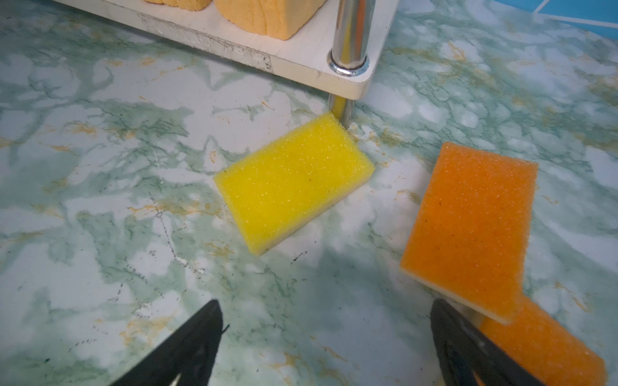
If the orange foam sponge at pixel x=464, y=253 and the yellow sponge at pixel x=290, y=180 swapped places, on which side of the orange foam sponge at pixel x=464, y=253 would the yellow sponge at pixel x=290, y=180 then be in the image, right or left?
right
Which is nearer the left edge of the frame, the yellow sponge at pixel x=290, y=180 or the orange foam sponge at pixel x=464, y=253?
the yellow sponge
